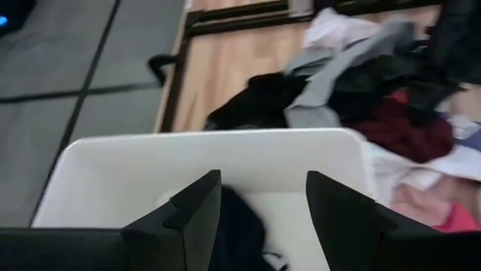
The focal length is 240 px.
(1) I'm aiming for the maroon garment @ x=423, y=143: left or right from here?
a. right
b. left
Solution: a
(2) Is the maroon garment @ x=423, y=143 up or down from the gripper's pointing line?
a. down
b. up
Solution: a
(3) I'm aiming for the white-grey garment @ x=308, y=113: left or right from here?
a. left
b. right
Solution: b
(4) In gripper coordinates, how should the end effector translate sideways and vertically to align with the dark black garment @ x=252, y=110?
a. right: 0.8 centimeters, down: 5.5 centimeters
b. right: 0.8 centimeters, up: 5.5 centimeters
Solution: a
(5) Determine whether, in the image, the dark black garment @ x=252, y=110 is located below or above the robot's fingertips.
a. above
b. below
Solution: a
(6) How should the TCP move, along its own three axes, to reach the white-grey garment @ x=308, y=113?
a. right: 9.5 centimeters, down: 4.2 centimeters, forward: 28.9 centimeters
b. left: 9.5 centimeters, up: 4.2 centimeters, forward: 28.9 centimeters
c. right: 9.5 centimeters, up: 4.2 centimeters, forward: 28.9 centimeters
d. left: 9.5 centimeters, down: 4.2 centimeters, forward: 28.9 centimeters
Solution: a
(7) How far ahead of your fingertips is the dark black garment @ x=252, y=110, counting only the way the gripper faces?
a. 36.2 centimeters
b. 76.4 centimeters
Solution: a
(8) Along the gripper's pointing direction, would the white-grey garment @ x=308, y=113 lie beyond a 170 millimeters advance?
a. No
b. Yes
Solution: b
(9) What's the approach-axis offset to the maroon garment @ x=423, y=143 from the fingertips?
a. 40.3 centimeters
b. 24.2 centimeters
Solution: b
